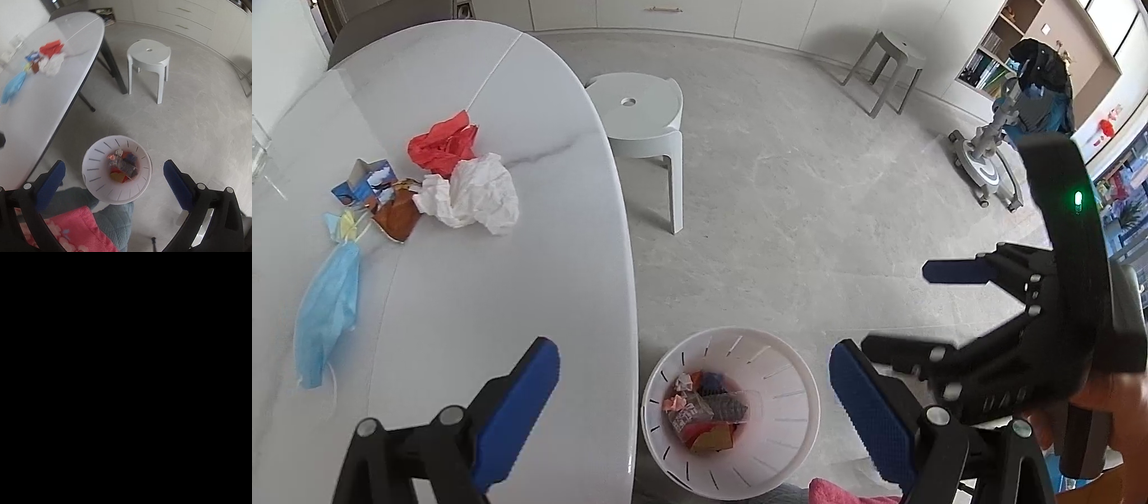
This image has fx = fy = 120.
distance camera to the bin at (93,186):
16.3 inches.
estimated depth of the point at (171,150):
34.7 inches.
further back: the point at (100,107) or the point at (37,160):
The point at (100,107).
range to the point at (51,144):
39.9 inches.
